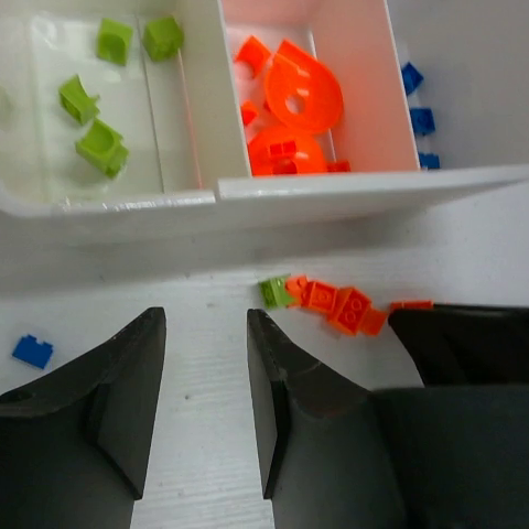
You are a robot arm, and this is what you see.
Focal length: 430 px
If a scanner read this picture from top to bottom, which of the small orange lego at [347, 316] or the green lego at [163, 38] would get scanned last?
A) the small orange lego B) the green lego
A
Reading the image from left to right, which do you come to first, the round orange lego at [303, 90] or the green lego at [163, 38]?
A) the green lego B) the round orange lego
A
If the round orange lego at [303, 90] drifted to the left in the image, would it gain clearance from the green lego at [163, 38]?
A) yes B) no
B
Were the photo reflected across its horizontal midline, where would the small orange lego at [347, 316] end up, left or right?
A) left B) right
B
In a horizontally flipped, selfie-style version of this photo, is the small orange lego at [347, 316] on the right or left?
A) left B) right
A
